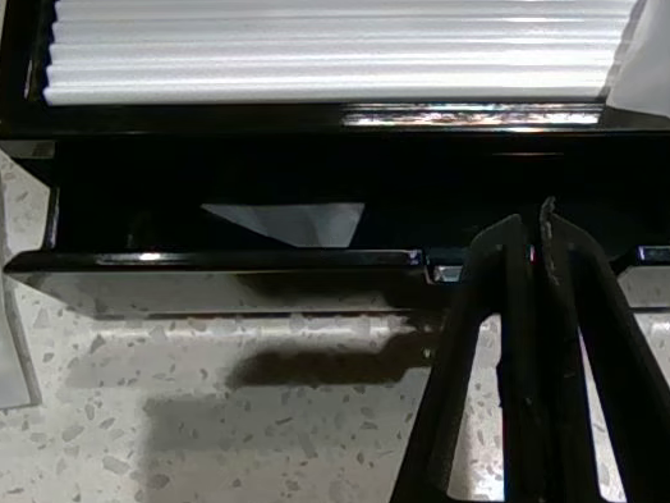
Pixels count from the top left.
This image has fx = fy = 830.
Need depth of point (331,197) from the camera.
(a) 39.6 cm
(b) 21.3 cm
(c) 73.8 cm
b
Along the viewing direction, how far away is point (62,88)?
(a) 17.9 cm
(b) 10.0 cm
a
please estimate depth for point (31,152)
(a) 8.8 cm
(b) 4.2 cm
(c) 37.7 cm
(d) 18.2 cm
d
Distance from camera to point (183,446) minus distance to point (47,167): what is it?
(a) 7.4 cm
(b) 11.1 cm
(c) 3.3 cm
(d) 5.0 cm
c
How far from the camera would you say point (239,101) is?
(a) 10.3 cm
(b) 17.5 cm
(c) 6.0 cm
b
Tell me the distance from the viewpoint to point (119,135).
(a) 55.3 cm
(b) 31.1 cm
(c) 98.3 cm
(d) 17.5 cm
d
